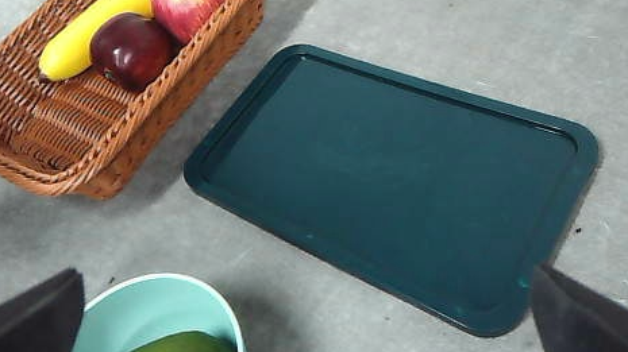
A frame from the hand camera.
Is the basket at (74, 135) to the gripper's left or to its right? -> Left.
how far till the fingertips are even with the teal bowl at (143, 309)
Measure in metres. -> 0.200 m.
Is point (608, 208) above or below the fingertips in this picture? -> Above.
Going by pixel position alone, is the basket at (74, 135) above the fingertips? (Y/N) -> Y.
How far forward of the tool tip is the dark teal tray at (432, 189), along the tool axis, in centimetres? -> 26.6 cm.
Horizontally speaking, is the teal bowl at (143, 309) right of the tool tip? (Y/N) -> N.
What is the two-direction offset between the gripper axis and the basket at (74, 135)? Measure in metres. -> 0.196 m to the left, 0.112 m down.
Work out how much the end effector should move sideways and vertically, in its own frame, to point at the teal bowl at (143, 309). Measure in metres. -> 0.098 m to the left, 0.155 m down.
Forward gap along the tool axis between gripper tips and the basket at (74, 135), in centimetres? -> 38.1 cm.
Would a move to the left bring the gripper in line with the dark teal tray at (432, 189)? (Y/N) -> N.
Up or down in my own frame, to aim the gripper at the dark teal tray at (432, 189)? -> Down.
